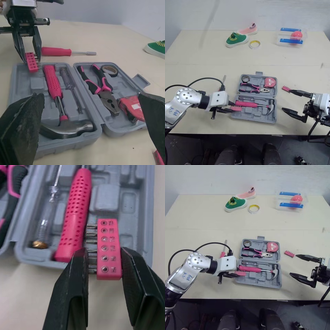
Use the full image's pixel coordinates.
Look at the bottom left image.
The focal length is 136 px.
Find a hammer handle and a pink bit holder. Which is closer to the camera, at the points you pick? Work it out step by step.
Hammer handle: at (73, 216), depth ≈ 12.7 cm
Pink bit holder: at (109, 249), depth ≈ 9.7 cm
Depths: 9.7 < 12.7
Closer: pink bit holder
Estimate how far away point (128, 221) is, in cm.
13.7
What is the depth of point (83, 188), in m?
0.135
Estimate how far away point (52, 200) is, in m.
0.146
